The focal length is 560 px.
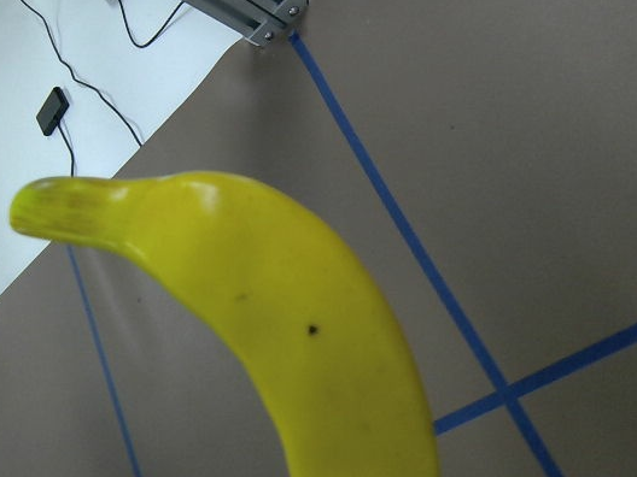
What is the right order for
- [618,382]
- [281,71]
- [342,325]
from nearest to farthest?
1. [342,325]
2. [618,382]
3. [281,71]

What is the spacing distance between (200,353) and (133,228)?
17.24 inches

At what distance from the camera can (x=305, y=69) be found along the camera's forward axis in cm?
50.3

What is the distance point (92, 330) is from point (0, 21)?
76.4 cm

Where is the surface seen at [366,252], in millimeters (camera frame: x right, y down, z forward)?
(39, 11, 455)

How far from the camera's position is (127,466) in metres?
0.602

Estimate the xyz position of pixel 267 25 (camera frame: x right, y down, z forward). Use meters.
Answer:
(-0.047, -0.194, 0.502)

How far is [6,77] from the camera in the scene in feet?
3.392

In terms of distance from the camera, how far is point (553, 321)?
0.373m

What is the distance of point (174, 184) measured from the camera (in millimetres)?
137

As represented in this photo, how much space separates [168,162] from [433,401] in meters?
0.370

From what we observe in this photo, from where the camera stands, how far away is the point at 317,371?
122mm

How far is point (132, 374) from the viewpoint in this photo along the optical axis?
1.991 feet

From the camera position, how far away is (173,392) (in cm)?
57.0

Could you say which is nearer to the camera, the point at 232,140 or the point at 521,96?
the point at 521,96

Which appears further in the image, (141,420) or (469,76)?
(141,420)

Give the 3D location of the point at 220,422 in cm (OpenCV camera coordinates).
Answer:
(-9.3, 17.5, 53.1)

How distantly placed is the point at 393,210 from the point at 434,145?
60 mm

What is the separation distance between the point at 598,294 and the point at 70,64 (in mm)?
878

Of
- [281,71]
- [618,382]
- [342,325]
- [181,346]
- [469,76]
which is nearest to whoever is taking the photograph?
[342,325]

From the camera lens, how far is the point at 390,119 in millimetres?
451

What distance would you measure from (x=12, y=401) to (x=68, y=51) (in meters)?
0.565

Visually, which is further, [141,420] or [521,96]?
[141,420]
